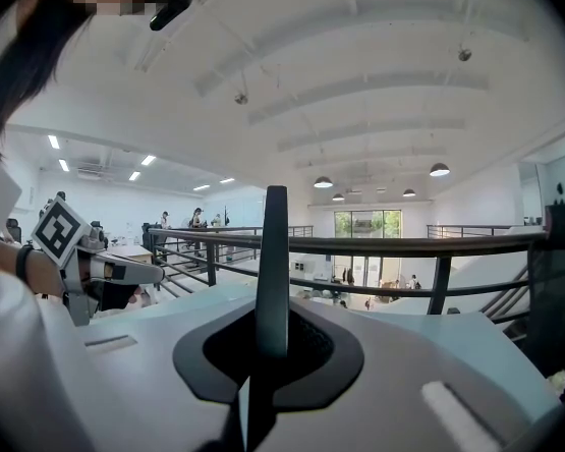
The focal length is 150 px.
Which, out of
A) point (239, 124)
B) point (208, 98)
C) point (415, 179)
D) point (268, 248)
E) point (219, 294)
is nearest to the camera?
point (268, 248)

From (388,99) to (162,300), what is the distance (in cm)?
509.5

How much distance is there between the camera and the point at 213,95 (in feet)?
6.936

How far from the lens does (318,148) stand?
4.092 m

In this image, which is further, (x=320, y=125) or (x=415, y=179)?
(x=415, y=179)

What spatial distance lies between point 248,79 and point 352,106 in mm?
2185

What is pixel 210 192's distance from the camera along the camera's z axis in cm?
526.2

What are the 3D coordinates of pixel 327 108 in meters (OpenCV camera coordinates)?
(1.004, -2.549, 2.783)

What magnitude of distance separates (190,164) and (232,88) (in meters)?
1.581

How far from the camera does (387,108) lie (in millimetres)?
2465

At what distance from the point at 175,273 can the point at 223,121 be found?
10.057ft

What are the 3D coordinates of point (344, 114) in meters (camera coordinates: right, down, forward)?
(1.440, -2.517, 2.896)

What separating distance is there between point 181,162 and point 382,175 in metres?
6.018

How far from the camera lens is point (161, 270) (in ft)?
0.607

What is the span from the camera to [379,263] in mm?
5490

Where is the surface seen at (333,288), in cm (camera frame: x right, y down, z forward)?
(24.1, 29.5, 68.2)

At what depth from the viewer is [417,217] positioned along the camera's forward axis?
4.540 m

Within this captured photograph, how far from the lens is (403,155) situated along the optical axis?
3627 millimetres

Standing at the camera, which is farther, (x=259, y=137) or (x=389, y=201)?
(x=389, y=201)

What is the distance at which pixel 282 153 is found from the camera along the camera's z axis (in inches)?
176.52

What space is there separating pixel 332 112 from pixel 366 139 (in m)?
1.380

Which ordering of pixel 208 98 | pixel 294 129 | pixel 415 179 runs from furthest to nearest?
pixel 415 179
pixel 294 129
pixel 208 98

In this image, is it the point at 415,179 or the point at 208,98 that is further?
the point at 415,179
